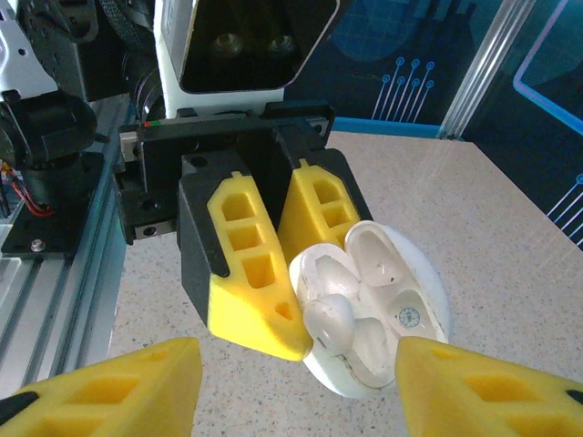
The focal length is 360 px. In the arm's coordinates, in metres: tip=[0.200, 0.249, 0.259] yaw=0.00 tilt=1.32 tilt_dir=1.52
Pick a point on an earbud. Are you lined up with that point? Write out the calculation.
Earbud: pixel (329, 316)
Where the gripper would land if lowered straight down: below the image
Error right in the image ≈ 0.007 m
Error up in the image ≈ 0.008 m
Image right, in the arm's axes = (cos(yaw), sin(yaw)) = (cos(0.00), sin(0.00)) = (1.000, 0.000)
Image up, in the arm's axes = (-sin(yaw), cos(yaw)) = (0.000, 1.000)
Move = error right * image right + error up * image up = 0.007 * (1.000, 0.000) + 0.008 * (0.000, 1.000) = (0.007, 0.008) m
Goal = tip + move = (0.200, 0.249) + (0.007, 0.008) = (0.207, 0.257) m
Length of the move = sqrt(0.007^2 + 0.008^2) = 0.011 m
Lined up (within 0.02 m)? 0.011 < 0.02, so yes
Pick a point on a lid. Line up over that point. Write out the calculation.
Lid: pixel (369, 295)
Where the gripper would land if lowered straight down: below the image
Error right in the image ≈ 0.024 m
Error up in the image ≈ 0.023 m
Image right, in the arm's axes = (cos(yaw), sin(yaw)) = (cos(0.00), sin(0.00)) = (1.000, 0.000)
Image up, in the arm's axes = (-sin(yaw), cos(yaw)) = (0.000, 1.000)
Move = error right * image right + error up * image up = 0.024 * (1.000, 0.000) + 0.023 * (0.000, 1.000) = (0.024, 0.023) m
Goal = tip + move = (0.200, 0.249) + (0.024, 0.023) = (0.224, 0.272) m
Length of the move = sqrt(0.024^2 + 0.023^2) = 0.033 m
Lined up before moving (within 0.02 m)? 0.033 >= 0.02, so no
